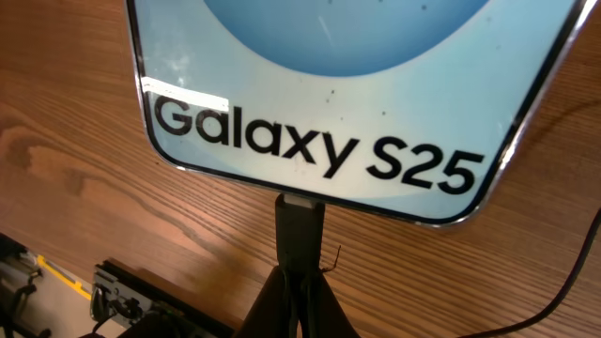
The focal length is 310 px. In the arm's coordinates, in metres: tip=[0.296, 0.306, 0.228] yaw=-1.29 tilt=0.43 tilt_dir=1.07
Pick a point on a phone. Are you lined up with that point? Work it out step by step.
Phone: at (351, 103)
Going straight down, the gripper lands at: (368, 173)
Gap right in the picture ≈ 0.020 m (measured parallel to the ground, though from here the point appears left of the landing spot)
Gap up in the picture ≈ 0.050 m
Picture right, in the arm's axes = (cos(yaw), sin(yaw)) = (cos(-1.29), sin(-1.29)) = (0.277, -0.961)
Picture up, in the arm's axes = (-sin(yaw), cos(yaw)) = (0.961, 0.277)
Move = gap right * picture right + gap up * picture up = 0.020 * (0.277, -0.961) + 0.050 * (0.961, 0.277) = (0.054, -0.005) m
Target = tip + move = (0.296, 0.306) + (0.054, -0.005) = (0.350, 0.301) m
Distance to move = sqrt(0.054^2 + (-0.005)^2) = 0.054 m
Lined up (within 0.02 m)? 0.054 >= 0.02, so no
